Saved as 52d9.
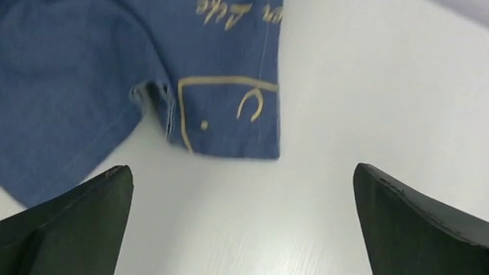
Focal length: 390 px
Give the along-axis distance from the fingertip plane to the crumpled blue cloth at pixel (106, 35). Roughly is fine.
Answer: 23 cm
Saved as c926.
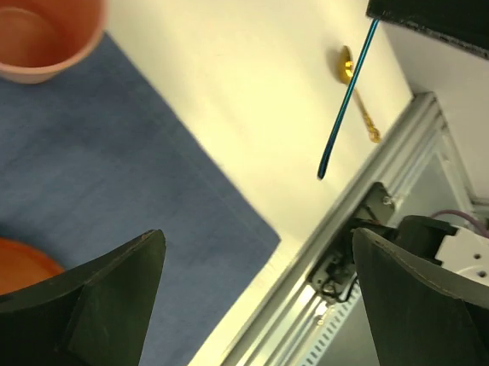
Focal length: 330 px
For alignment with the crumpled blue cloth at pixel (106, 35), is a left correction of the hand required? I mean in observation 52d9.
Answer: yep
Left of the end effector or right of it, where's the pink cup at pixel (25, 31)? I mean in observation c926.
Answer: left
